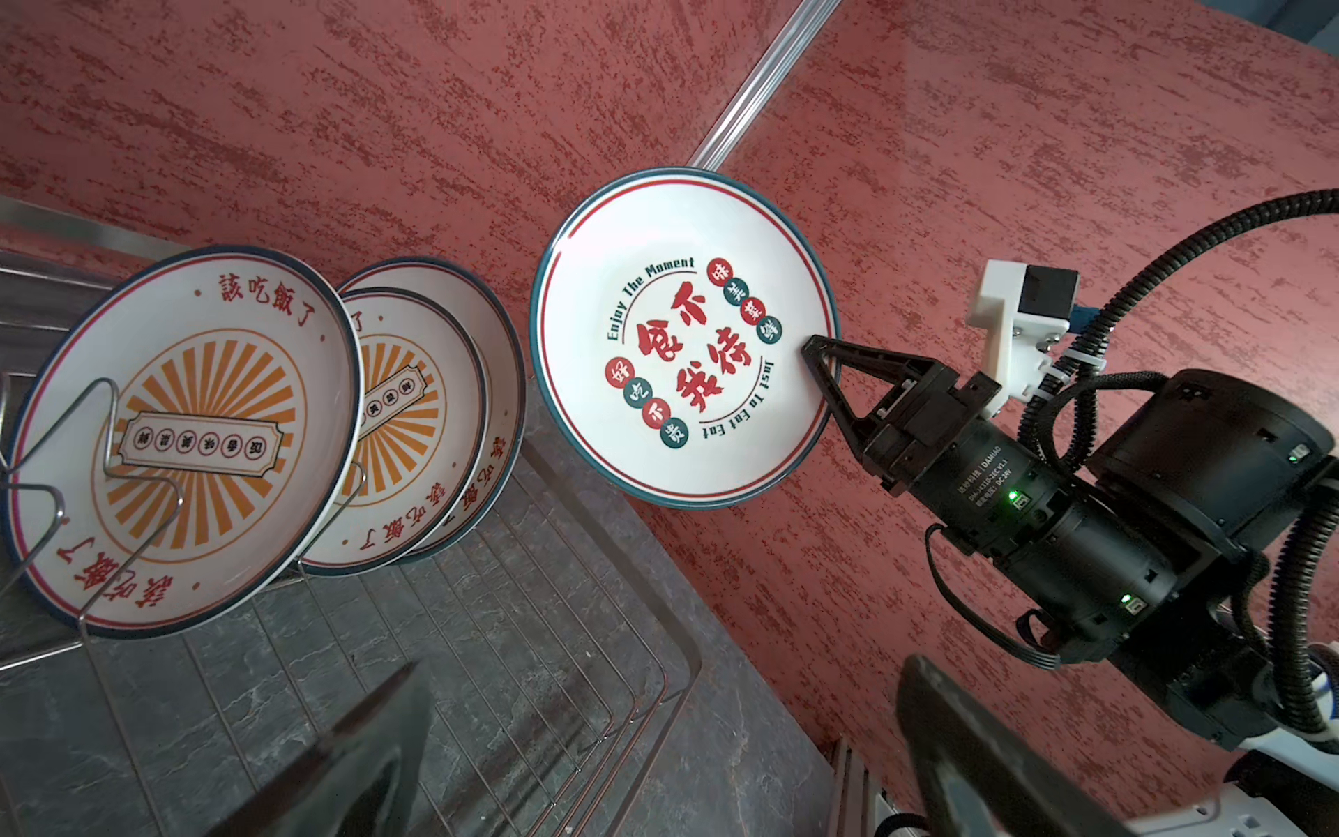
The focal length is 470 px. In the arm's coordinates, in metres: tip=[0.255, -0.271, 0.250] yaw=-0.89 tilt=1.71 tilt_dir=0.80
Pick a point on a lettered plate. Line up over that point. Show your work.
Lettered plate: pixel (681, 300)
Spot straight below the gripper: below the picture
Gap right in the picture ≈ -0.024 m
Gap up in the picture ≈ 0.240 m
Picture right, in the arm's axes = (cos(yaw), sin(yaw)) = (cos(-0.89), sin(-0.89)) = (0.629, -0.777)
Picture up, in the arm's axes = (-sin(yaw), cos(yaw)) = (0.777, 0.629)
Move = gap right × picture right + gap up × picture up = -0.024 × (0.629, -0.777) + 0.240 × (0.777, 0.629) = (0.171, 0.170) m
Target = tip + move = (0.255, -0.271) + (0.171, 0.170) = (0.426, -0.101) m
Distance to move = √(0.171² + 0.170²) = 0.241 m
Lined up already (within 0.02 m)? 0.241 ≥ 0.02, so no
